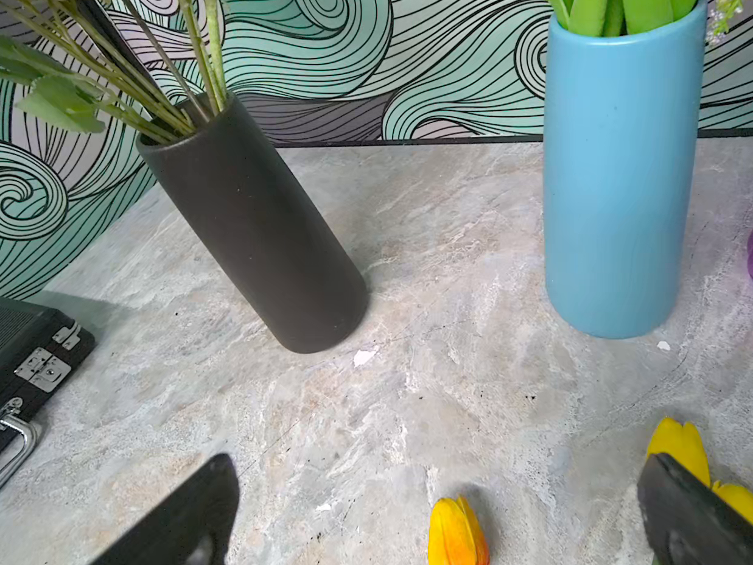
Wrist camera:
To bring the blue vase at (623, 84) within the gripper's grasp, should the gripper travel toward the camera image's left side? No
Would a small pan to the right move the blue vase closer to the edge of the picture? No
